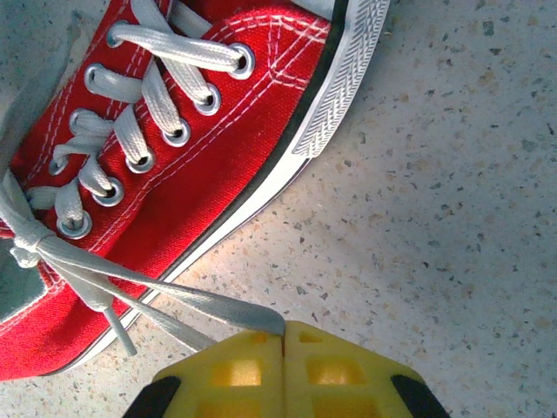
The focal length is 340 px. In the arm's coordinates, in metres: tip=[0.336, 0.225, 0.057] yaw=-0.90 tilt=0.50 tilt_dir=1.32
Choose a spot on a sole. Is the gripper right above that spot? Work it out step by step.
Sole: at (359, 19)
Spot straight below the gripper: (320, 290)
Gap right in the image ≈ 0.019 m
Gap up in the image ≈ 0.086 m
Image right, in the arm's axes = (cos(yaw), sin(yaw)) = (cos(-0.90), sin(-0.90)) = (0.622, -0.783)
Image up, in the arm's axes = (-sin(yaw), cos(yaw)) = (0.783, 0.622)
Move = gap right * image right + gap up * image up = 0.019 * (0.622, -0.783) + 0.086 * (0.783, 0.622) = (0.079, 0.039) m
Goal = tip + move = (0.336, 0.225) + (0.079, 0.039) = (0.415, 0.264) m
Distance to move = sqrt(0.079^2 + 0.039^2) = 0.088 m
Lined up (within 0.02 m)? 0.088 >= 0.02, so no
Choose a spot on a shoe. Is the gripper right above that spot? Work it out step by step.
Shoe: at (196, 106)
Spot straight below the gripper: (320, 290)
Gap right in the image ≈ -0.032 m
Gap up in the image ≈ 0.066 m
Image right, in the arm's axes = (cos(yaw), sin(yaw)) = (cos(-0.90), sin(-0.90)) = (0.622, -0.783)
Image up, in the arm's axes = (-sin(yaw), cos(yaw)) = (0.783, 0.622)
Move = gap right * image right + gap up * image up = -0.032 * (0.622, -0.783) + 0.066 * (0.783, 0.622) = (0.032, 0.066) m
Goal = tip + move = (0.336, 0.225) + (0.032, 0.066) = (0.368, 0.291) m
Distance to move = sqrt(0.032^2 + 0.066^2) = 0.073 m
Lined up (within 0.02 m)? 0.073 >= 0.02, so no
